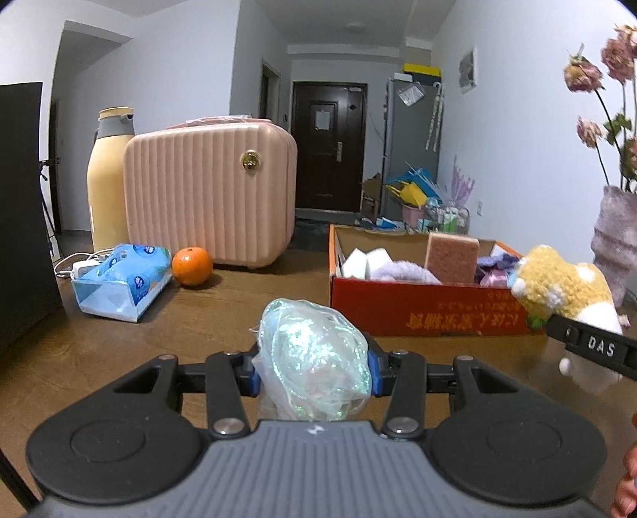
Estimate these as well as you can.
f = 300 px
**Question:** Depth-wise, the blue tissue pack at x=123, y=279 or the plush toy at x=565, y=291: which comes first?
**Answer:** plush toy

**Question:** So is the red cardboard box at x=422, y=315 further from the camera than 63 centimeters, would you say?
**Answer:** no

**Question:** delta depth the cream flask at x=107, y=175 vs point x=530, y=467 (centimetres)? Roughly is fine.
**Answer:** 42

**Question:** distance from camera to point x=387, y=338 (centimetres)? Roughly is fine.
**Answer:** 32

